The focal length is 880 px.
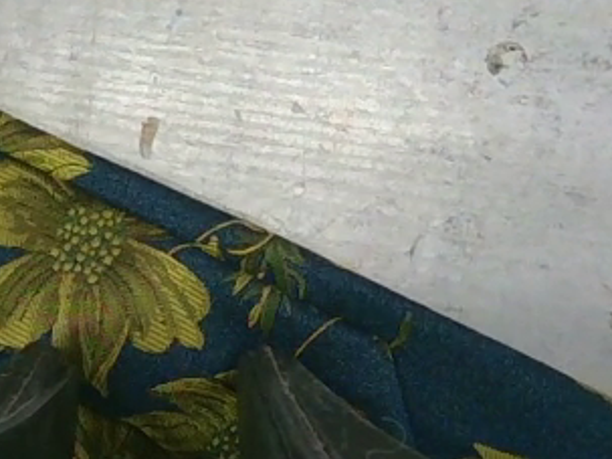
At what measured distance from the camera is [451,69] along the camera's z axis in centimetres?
15.4

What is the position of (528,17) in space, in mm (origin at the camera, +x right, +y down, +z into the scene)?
(36, -35, 153)

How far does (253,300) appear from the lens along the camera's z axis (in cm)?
15.0

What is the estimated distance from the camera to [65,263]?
15.4 cm

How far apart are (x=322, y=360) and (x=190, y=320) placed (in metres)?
0.023

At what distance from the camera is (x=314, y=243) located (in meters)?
0.155

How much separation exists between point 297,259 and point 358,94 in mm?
31

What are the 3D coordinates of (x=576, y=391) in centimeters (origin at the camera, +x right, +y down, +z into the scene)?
(4.2, 2.6, 14.6)

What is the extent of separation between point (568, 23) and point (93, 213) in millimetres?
86

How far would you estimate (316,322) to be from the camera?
14.9 centimetres

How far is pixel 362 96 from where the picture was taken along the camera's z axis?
0.511 feet

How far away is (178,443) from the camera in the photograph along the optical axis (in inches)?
5.93

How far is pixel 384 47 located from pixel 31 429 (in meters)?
0.089

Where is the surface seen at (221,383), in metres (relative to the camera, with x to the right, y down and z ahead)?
(-0.015, 0.026, 0.149)

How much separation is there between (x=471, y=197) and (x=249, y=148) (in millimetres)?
39

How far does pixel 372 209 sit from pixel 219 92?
0.113 feet

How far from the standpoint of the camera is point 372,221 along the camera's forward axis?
15.4 centimetres

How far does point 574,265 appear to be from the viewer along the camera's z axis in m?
0.150
